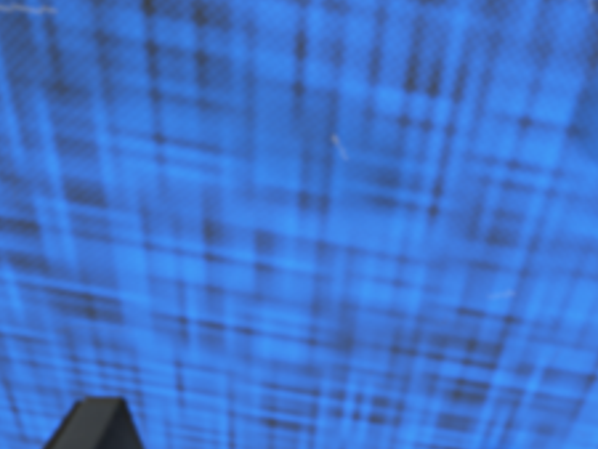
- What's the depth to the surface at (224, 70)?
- approximately 14.2 centimetres
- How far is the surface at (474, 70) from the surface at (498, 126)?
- approximately 1.2 centimetres
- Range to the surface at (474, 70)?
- approximately 12.9 centimetres
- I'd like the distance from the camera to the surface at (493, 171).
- approximately 13.9 centimetres
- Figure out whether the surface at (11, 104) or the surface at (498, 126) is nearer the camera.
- the surface at (498, 126)
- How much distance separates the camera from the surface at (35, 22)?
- approximately 14.7 centimetres
